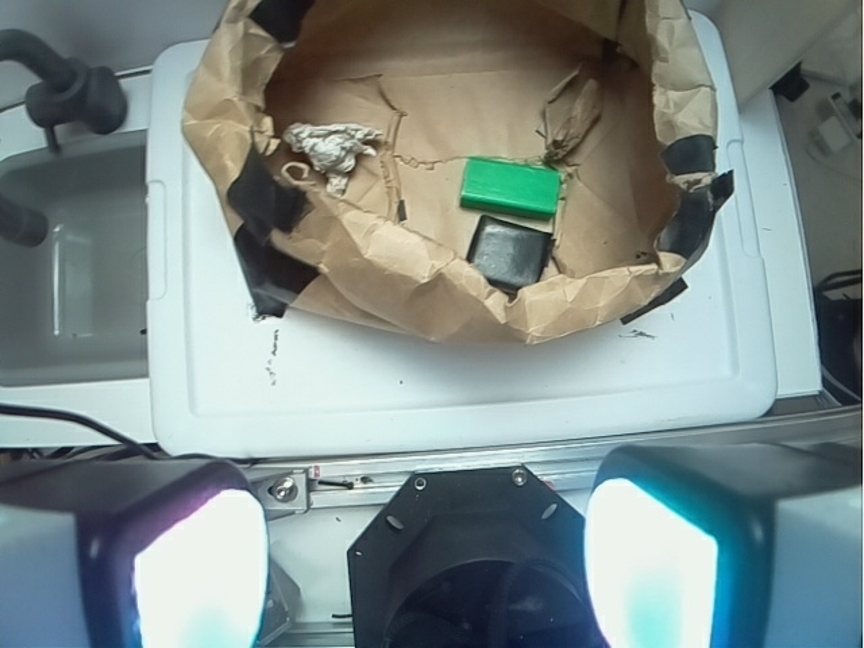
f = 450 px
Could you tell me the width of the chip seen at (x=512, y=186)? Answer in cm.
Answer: The estimated width of the chip seen at (x=512, y=186) is 3.3 centimetres.
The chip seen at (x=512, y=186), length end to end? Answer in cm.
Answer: Tip to tip, the chip seen at (x=512, y=186) measures about 6.2 centimetres.
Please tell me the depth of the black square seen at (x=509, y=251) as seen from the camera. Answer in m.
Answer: Along the camera's viewing axis, the black square seen at (x=509, y=251) is 0.278 metres out.
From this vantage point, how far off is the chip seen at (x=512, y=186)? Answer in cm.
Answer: The depth of the chip seen at (x=512, y=186) is 28.1 centimetres.
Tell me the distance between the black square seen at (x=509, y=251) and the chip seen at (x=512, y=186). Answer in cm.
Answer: Straight-line distance, the black square seen at (x=509, y=251) to the chip seen at (x=512, y=186): 4.2 centimetres.
